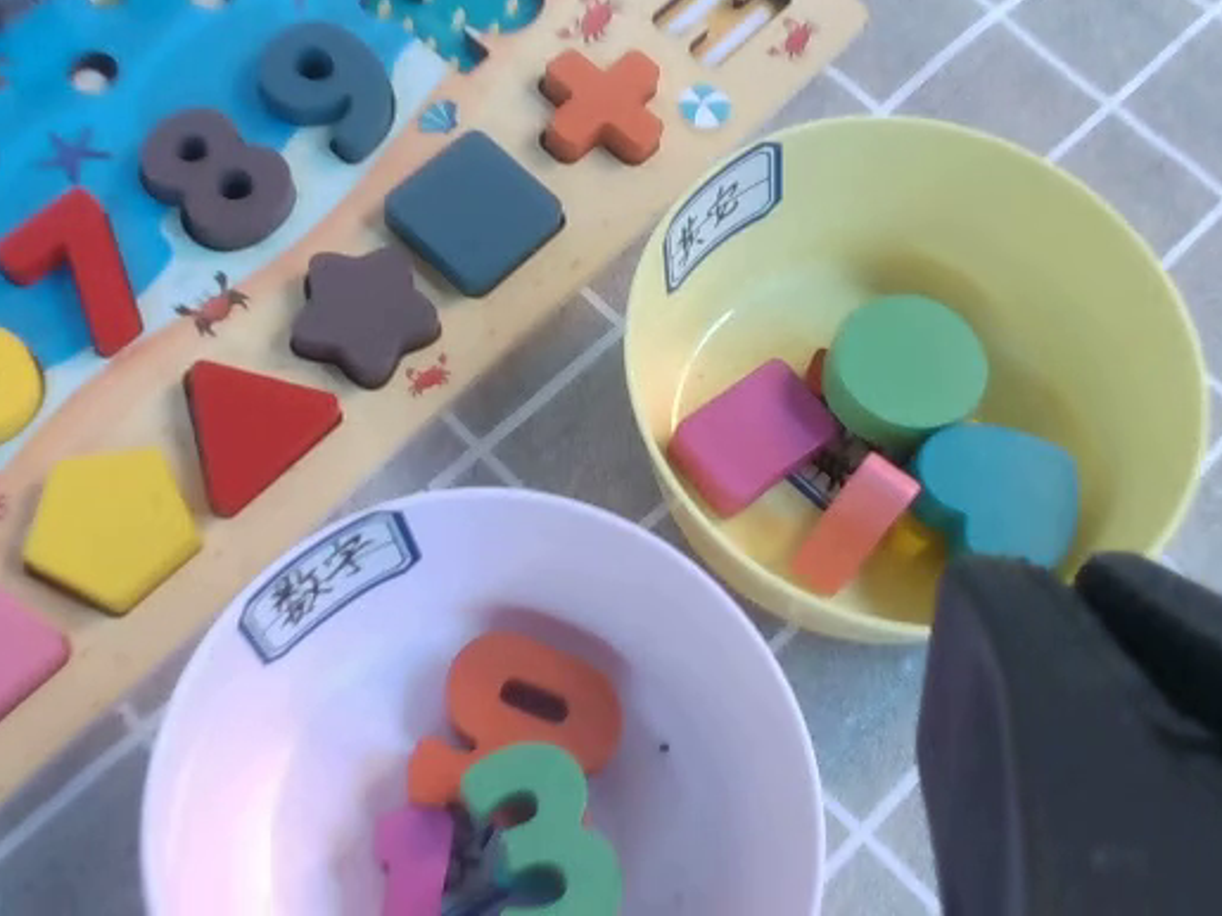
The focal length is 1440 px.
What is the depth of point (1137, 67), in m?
0.40
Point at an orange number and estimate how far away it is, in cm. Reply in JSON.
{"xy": [527, 689], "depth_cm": 29.8}
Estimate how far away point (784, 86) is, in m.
0.39
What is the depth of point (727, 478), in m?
0.32
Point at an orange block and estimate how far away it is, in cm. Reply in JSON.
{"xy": [853, 520], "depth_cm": 31.1}
